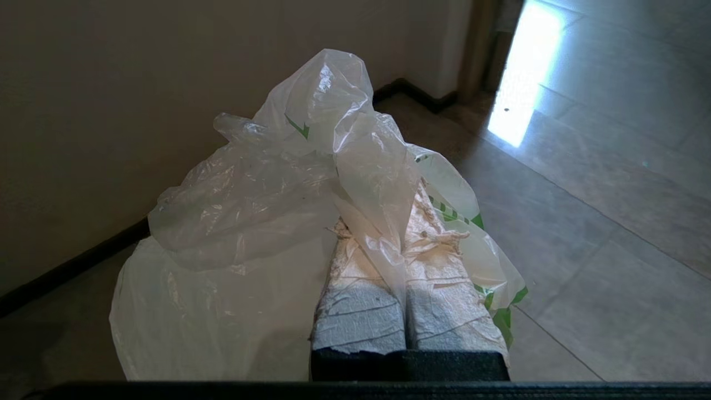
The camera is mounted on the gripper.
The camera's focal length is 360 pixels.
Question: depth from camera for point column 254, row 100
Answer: 91.5 centimeters.

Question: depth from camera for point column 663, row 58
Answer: 132.6 centimeters.

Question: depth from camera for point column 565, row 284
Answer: 78.5 centimeters.

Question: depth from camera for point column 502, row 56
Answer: 117.0 centimeters.

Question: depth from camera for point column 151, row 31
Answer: 67.8 centimeters.

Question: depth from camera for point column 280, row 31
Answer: 85.2 centimeters.

